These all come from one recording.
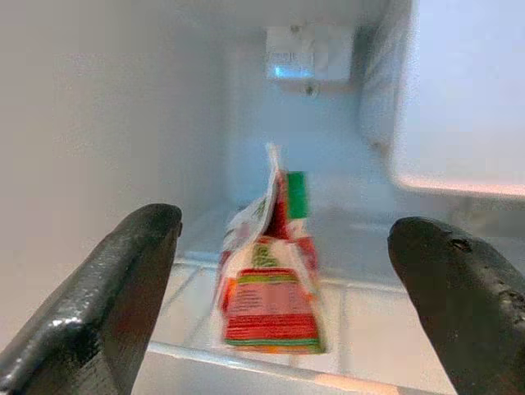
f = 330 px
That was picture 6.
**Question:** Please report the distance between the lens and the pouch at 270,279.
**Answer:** Around 18.2 cm

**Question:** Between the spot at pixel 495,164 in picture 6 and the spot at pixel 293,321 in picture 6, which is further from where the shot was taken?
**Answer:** The spot at pixel 293,321 in picture 6

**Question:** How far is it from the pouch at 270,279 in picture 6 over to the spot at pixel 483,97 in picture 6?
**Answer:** Around 12.7 cm

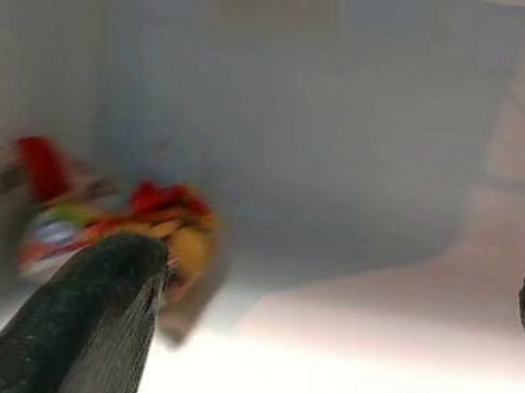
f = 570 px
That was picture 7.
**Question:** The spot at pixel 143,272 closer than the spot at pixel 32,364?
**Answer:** No

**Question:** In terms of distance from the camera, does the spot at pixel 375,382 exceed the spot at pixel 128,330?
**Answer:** Yes

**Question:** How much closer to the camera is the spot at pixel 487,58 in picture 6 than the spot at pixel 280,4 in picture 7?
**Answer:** 23.2 cm

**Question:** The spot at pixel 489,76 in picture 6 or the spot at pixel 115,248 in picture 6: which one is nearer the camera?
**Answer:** The spot at pixel 115,248 in picture 6

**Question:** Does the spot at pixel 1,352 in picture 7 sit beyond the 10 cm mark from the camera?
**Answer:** No

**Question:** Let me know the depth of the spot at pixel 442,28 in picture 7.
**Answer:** Around 33.4 cm

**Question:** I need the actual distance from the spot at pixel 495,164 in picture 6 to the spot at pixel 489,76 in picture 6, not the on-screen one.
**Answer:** Around 2.9 cm

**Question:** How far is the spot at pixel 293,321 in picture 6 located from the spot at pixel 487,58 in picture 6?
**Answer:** Around 14.0 cm

